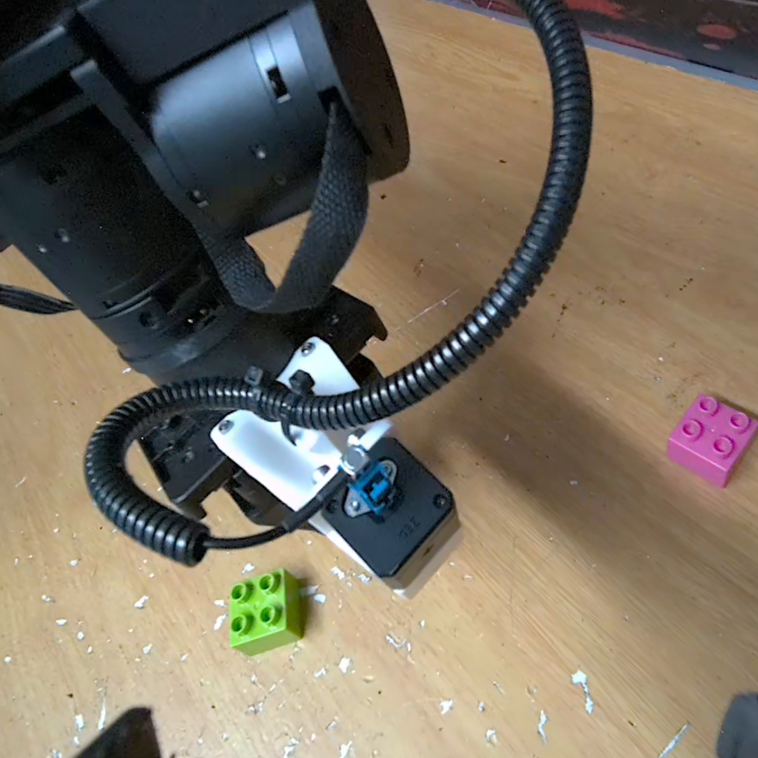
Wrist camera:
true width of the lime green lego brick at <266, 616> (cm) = 3.6
